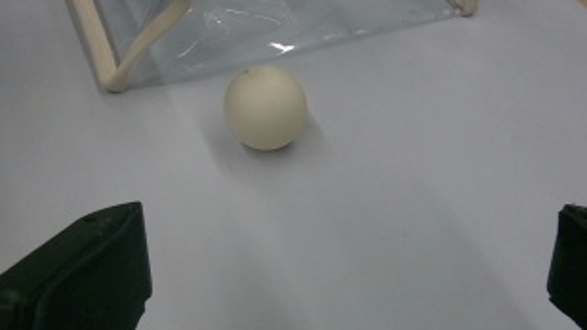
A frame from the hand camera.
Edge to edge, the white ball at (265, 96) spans 3.8 cm.
